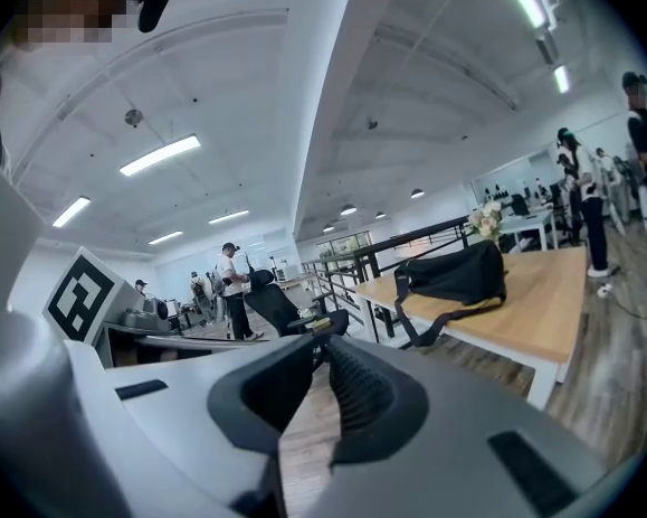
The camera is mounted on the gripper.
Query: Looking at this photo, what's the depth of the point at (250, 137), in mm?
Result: 2695 mm
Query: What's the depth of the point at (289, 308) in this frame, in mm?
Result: 1710 mm
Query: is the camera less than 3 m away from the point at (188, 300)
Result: no
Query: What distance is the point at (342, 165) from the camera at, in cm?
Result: 477.7 cm
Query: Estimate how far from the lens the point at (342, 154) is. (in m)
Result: 4.261 m
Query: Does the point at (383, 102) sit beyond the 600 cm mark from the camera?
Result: no
